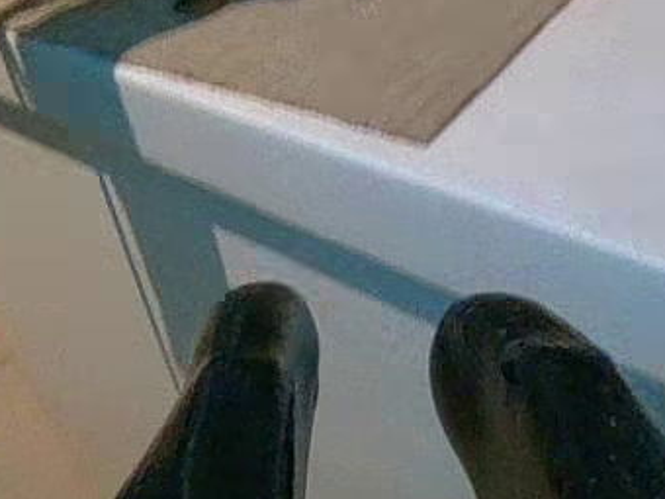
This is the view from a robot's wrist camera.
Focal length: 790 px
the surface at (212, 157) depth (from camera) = 0.272 meters.
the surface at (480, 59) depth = 0.255 meters.
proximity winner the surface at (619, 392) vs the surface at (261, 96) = The surface at (619, 392).
